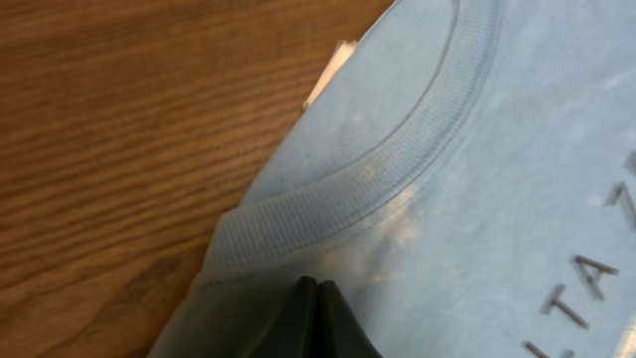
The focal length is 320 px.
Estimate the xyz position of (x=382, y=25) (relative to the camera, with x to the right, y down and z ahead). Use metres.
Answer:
(0.025, -0.061, 0.127)

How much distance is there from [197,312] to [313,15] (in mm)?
115

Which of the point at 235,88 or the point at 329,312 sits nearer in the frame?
the point at 329,312

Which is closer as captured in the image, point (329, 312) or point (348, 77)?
point (329, 312)

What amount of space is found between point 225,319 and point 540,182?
11.8 centimetres

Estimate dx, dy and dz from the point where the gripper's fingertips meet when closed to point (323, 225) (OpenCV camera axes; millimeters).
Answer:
(2, -19, 11)

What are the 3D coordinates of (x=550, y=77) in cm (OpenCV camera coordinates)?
(9.1, -4.0, 12.5)

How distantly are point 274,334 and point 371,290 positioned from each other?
0.161ft

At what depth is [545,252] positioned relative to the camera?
11.0cm

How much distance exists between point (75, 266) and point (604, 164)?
0.610 ft

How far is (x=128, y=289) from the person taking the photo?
0.099 meters

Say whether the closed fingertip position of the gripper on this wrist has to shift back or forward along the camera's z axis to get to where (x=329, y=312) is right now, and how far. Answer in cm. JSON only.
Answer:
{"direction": "back", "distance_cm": 2.5}

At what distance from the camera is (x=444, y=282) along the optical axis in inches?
4.17

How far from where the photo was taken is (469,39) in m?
0.127

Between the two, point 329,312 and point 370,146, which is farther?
point 370,146

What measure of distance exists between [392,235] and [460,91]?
6.1cm

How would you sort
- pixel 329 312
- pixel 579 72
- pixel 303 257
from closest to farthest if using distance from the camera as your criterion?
pixel 329 312, pixel 303 257, pixel 579 72

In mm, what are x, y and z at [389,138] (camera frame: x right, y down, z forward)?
(25, -15, 116)

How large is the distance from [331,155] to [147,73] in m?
0.074

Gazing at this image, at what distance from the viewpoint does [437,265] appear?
0.107 metres

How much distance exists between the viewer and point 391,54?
12.4 cm

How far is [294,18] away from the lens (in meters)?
0.126

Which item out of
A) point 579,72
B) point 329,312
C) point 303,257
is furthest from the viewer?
point 579,72

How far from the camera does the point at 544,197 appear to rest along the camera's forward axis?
0.115m

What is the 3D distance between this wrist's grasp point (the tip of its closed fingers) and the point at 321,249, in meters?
0.015

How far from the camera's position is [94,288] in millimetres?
99

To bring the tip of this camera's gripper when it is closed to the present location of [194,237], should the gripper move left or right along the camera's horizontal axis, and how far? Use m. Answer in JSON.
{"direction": "left", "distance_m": 0.040}
